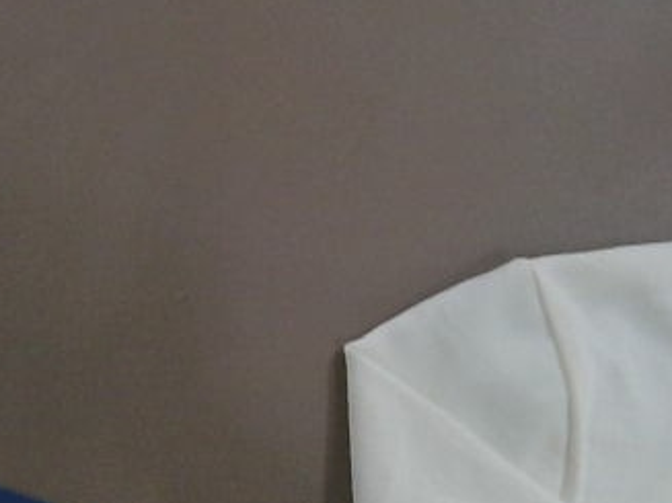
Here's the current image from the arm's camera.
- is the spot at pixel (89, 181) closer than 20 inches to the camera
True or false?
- True
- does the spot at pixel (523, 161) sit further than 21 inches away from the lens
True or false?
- False
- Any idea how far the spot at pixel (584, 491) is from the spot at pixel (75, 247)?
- About 6.1 inches
